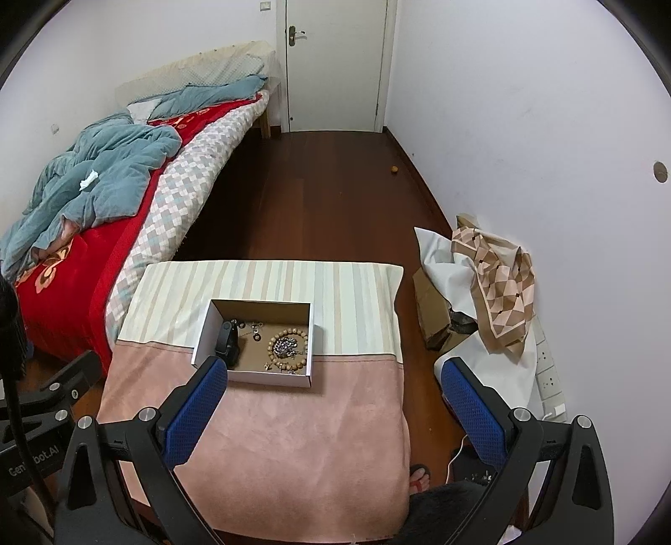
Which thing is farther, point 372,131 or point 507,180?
point 372,131

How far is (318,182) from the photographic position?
1518 millimetres

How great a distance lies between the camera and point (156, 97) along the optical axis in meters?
1.360

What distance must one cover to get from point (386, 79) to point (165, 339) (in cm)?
235.6

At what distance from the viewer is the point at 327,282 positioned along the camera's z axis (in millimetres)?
516

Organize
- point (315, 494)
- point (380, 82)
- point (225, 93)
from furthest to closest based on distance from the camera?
point (380, 82)
point (225, 93)
point (315, 494)

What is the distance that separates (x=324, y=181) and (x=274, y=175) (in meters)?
0.339

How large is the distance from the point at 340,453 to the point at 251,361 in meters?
0.209

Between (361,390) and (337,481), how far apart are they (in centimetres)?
15.4

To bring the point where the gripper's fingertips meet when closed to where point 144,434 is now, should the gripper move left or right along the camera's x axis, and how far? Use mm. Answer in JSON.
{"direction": "left", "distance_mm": 60}

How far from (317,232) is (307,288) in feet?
2.581

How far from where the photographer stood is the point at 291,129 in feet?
6.686

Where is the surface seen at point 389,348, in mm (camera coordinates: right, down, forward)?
(98, 111, 437)

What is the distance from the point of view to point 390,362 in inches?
16.58

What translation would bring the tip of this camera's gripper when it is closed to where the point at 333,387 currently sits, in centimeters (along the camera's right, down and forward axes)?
(-0.1, 12.7, 26.3)

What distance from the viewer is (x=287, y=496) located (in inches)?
11.06

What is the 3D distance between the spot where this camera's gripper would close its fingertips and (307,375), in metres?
0.225

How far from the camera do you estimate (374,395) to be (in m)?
0.385

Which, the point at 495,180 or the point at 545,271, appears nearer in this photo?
the point at 545,271

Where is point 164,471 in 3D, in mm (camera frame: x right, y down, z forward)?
(-44, 49, 43)

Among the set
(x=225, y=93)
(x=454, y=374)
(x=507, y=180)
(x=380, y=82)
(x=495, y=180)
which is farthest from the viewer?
(x=380, y=82)

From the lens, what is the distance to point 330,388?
0.391 meters

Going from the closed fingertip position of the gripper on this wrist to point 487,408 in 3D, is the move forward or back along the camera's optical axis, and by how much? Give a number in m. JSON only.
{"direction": "back", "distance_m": 0.059}

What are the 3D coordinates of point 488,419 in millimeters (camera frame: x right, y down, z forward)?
(52, 45, 67)

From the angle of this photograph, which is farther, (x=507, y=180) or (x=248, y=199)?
(x=248, y=199)

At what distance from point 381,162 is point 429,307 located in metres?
1.320

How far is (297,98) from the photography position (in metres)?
1.779
